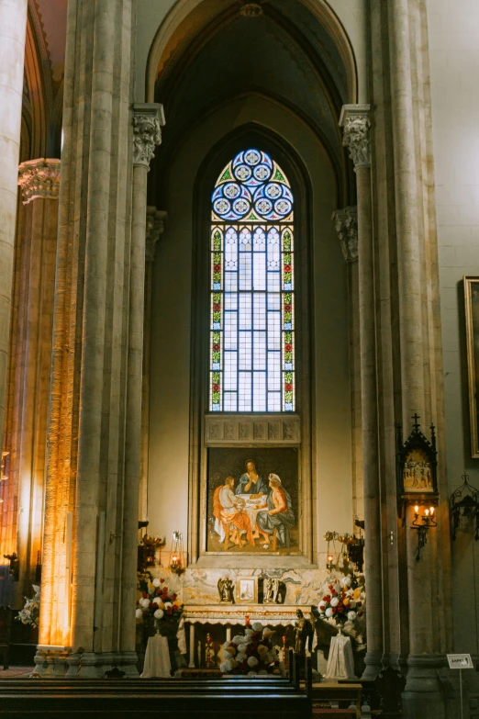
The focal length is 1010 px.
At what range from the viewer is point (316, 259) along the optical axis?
26797mm

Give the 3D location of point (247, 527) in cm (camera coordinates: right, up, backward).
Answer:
(19, -415, -2509)

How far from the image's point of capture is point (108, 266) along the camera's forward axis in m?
17.5

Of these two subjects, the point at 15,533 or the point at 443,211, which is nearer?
the point at 443,211

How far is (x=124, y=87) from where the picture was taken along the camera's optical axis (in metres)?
18.4

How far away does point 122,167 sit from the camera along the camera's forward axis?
715 inches

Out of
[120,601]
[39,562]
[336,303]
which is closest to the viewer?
[120,601]

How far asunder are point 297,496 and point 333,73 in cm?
1060

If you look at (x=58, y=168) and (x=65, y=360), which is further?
(x=58, y=168)

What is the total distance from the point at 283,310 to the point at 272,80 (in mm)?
6232

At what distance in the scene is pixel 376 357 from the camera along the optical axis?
1739 centimetres

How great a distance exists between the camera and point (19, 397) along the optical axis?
23.8 m

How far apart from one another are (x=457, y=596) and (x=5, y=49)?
1116 centimetres

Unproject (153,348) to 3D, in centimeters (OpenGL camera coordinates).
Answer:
(-222, 28, -2622)

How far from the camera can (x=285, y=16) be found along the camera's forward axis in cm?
2481

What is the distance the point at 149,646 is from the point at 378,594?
18.0ft

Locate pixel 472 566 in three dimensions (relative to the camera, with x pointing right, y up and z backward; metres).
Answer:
(3.69, -3.28, -16.09)

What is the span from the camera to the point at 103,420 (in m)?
16.9

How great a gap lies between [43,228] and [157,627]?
966cm

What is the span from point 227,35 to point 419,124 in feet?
32.3

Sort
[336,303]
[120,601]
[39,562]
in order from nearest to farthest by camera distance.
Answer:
[120,601] < [39,562] < [336,303]

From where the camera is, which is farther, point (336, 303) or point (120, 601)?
point (336, 303)

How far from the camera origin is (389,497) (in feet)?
54.8
